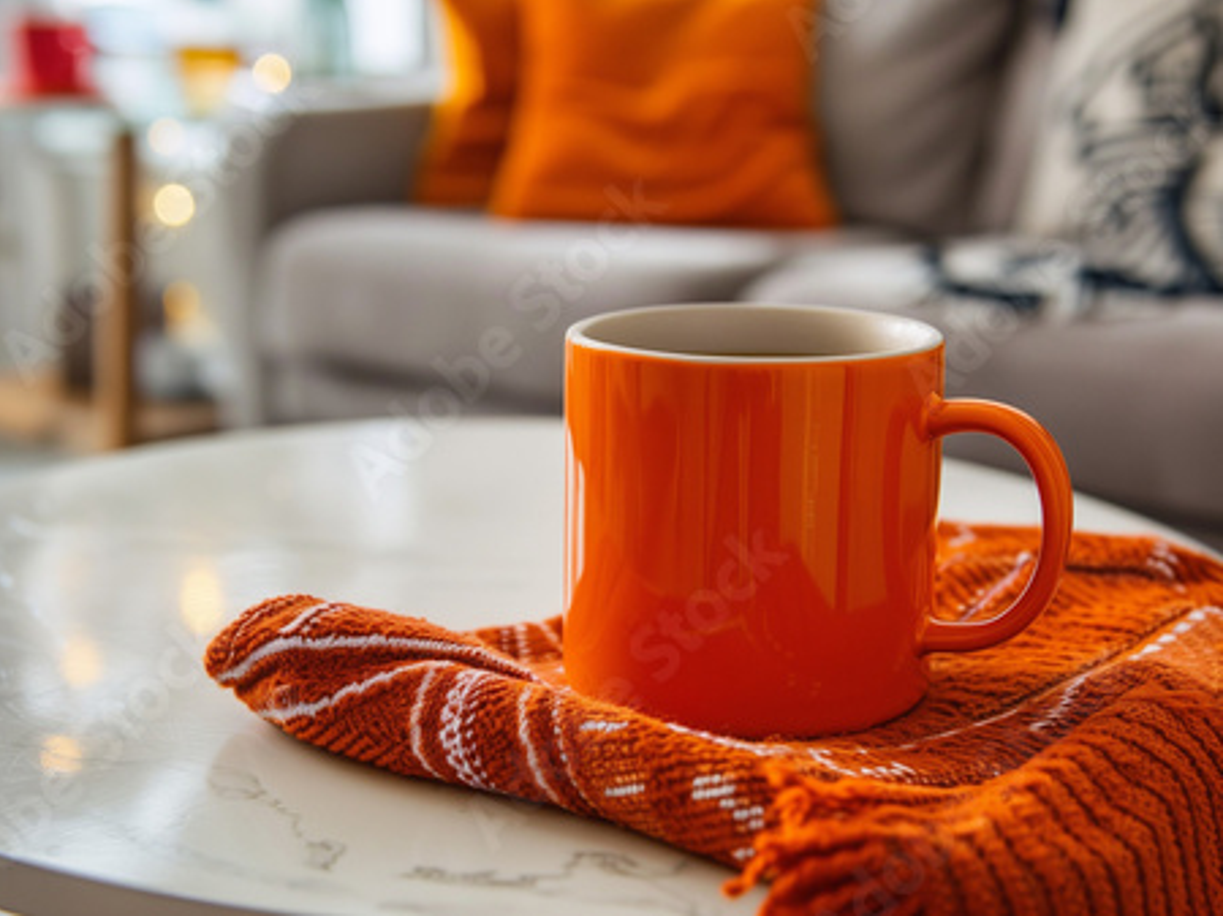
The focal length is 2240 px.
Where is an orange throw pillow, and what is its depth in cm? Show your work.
Pixel: (664, 99)
Edge pixels: (523, 80), (813, 118)
Size in the image = √((813 - 523)² + (118 - 80)²) = 292 px
True size ≈ 38.1 cm
Distance from the camera = focal length · true size / size in the image = 2240 · 38.1 / 292 = 292.3 cm
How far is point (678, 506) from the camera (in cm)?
139.2
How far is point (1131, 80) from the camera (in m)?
2.61
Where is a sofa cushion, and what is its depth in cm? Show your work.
Pixel: (479, 289)
Edge pixels: (262, 305), (832, 240)
Size in the image = √((832 - 262)² + (305 - 240)²) = 574 px
True size ≈ 69.2 cm
Distance from the camera = focal length · true size / size in the image = 2240 · 69.2 / 574 = 270.0 cm
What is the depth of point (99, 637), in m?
1.49
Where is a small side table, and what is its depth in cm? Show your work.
Pixel: (44, 390)
Edge pixels: (6, 107), (55, 438)
Size in the image = √((55 - 6)² + (438 - 107)²) = 335 px
True size ≈ 47.1 cm
Distance from the camera = focal length · true size / size in the image = 2240 · 47.1 / 335 = 314.9 cm
